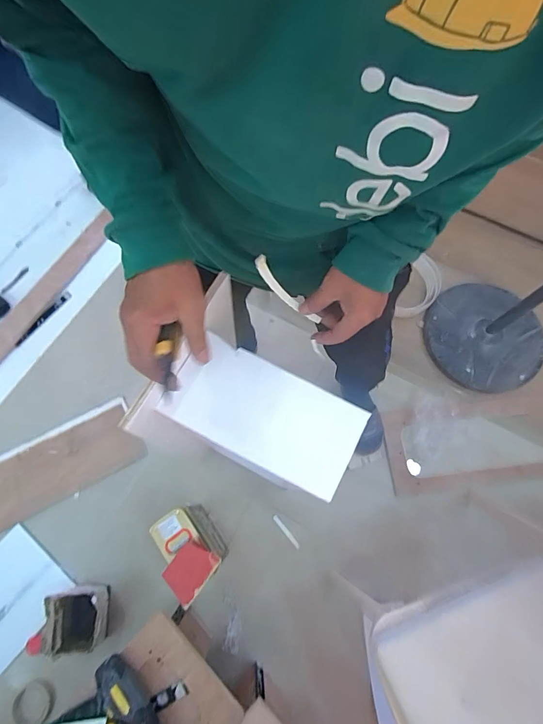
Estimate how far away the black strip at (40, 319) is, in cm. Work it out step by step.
Endpoints: (16, 343), (68, 293)
Physical span ≈ 24.2 cm
Span in the image = √((68 - 16)² + (343 - 293)²) = 72 px
Focal length ≈ 380 px
Distance = focal length × physical span / span in the image = 380 × 24.2 / 72 = 127.7 cm
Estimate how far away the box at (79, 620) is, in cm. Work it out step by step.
Endpoints: (75, 586), (75, 653)
Physical span ≈ 16.5 cm
Span in the image = 653 - 586 = 67 px
Distance = focal length × physical span / span in the image = 380 × 16.5 / 67 = 93.6 cm
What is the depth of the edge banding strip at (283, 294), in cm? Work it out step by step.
Endpoints: (255, 259), (317, 324)
Physical span ≈ 10.9 cm
Span in the image = √((317 - 255)² + (324 - 259)²) = 90 px
Distance = focal length × physical span / span in the image = 380 × 10.9 / 90 = 46.0 cm
